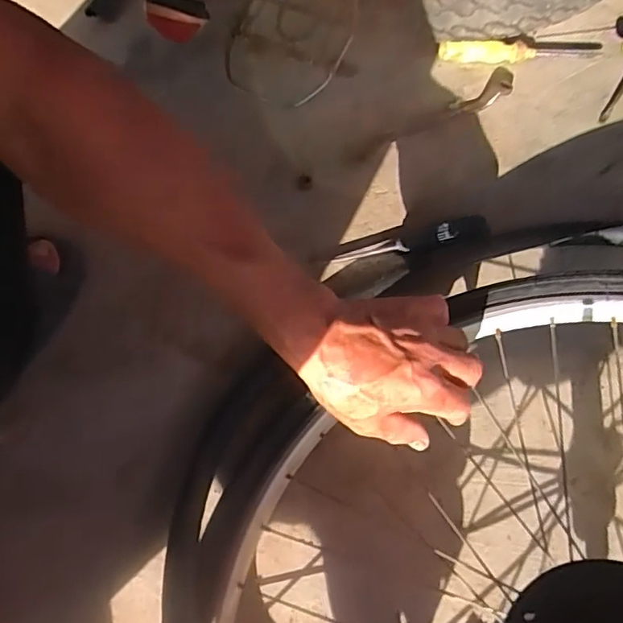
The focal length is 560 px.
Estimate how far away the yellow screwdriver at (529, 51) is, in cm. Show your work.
Opposite edges: (437, 53), (602, 49)
Real size across the line of sight: about 21.4 cm
Size in pixels = sqrt((602 - 437)^2 + (53 - 49)^2) = 165 px
Distance = focal length * real size / size in pixels = 560 * 21.4 / 165 = 72.6 cm
